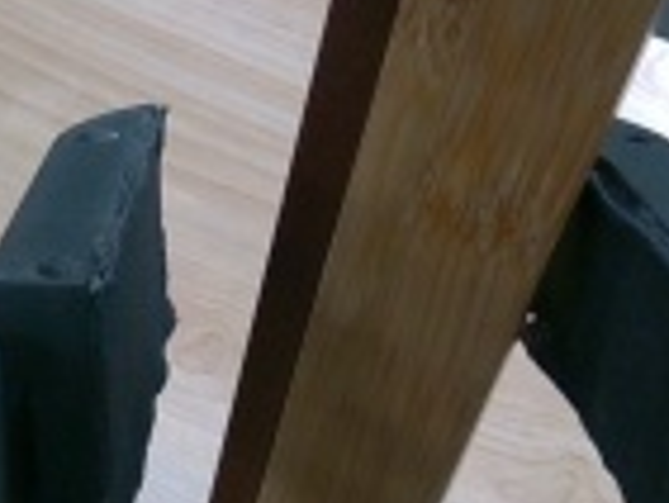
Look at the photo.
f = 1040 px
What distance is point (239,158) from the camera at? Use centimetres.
It's 33.7 cm away.

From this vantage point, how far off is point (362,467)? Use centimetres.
Maybe 9.6 cm.

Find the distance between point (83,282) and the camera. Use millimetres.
Close to 73 mm.

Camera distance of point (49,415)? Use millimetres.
Looks like 75 mm.

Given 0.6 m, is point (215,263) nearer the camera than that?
Yes

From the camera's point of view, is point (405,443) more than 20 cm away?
No

